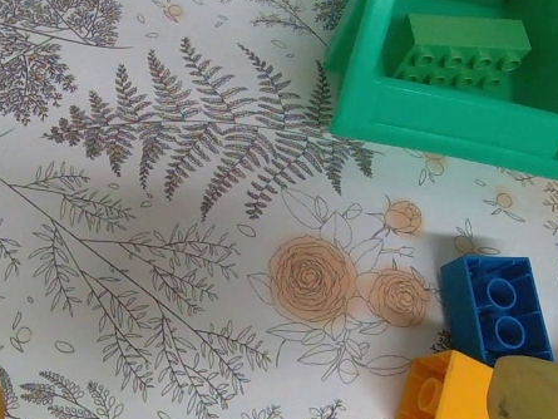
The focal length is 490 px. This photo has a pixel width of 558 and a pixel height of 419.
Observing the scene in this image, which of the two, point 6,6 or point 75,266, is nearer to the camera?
point 75,266

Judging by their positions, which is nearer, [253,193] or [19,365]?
[19,365]

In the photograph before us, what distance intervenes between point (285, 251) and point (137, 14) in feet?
0.488

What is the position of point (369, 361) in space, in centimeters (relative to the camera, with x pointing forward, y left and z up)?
(21.2, -3.8, -6.5)

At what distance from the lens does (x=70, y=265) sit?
0.198 meters

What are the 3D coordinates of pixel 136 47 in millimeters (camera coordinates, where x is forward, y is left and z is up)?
(246, 74, 84)

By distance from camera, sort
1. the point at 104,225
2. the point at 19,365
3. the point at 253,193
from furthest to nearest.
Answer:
the point at 253,193 > the point at 104,225 > the point at 19,365

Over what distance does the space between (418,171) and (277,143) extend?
7.4cm

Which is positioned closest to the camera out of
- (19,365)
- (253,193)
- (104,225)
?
(19,365)

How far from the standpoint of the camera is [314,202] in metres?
0.235

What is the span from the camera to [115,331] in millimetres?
192

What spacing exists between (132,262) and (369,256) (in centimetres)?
10.7

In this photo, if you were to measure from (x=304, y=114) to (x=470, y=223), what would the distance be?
9.9 cm

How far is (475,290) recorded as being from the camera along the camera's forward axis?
21.9 centimetres

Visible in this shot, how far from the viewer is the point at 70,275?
0.196 metres

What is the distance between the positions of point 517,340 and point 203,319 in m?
0.130

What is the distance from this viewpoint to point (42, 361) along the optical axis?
0.182m

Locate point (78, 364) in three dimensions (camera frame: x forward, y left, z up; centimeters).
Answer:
(18.5, 7.9, -6.1)

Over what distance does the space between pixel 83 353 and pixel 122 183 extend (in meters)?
0.075

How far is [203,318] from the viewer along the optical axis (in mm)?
203

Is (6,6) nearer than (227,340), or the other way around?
(227,340)

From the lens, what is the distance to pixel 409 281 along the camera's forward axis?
0.758 ft

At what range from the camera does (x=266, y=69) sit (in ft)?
0.848
